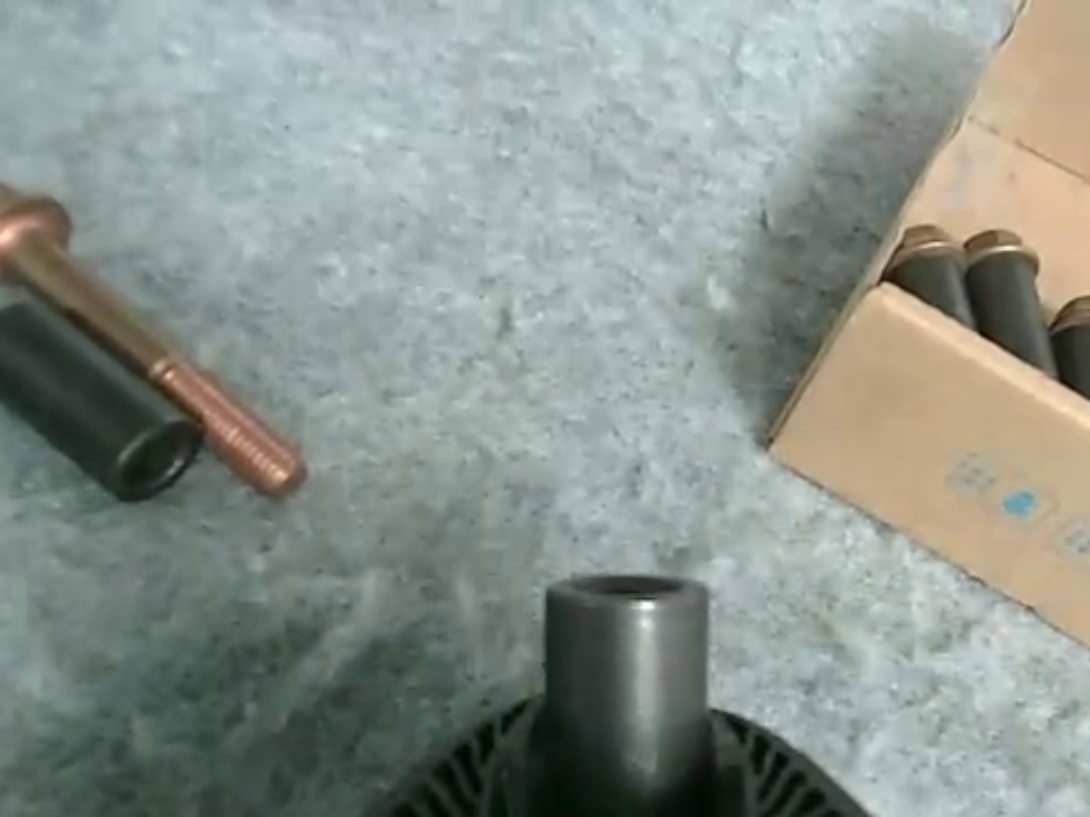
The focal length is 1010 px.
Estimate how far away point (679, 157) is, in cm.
24.8
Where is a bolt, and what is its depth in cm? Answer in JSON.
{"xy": [10, 233], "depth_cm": 17.4}
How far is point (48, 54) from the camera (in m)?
0.209
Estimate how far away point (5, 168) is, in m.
0.193
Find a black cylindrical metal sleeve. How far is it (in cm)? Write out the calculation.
Pixel: (34, 359)
Opposite edges: (49, 440), (113, 359)
Apparent span = √((113 - 49)² + (440 - 359)²) = 103 px
Actual span ≈ 1.6 cm
Depth = focal length · actual span / apparent span = 1010 · 1.6 / 103 = 15.7 cm
